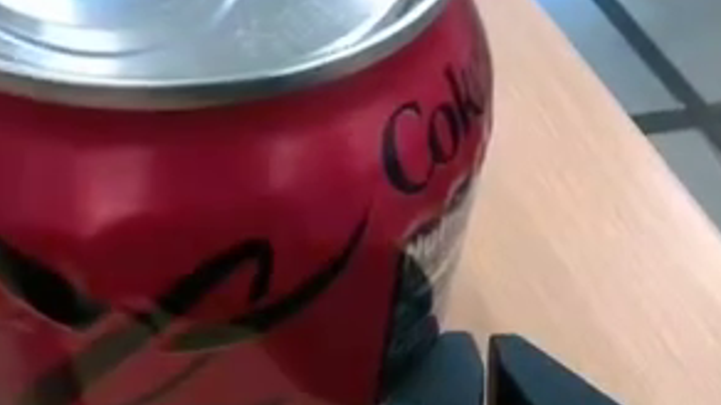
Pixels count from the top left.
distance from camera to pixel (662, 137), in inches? Depth: 69 inches.
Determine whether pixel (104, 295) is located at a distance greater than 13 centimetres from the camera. No
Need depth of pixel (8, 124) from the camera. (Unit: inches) The camera is 4 inches from pixel (8, 124).
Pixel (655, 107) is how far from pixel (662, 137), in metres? 0.10 metres
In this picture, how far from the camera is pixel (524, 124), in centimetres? I'd say 24 centimetres.
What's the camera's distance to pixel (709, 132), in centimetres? About 176 centimetres.
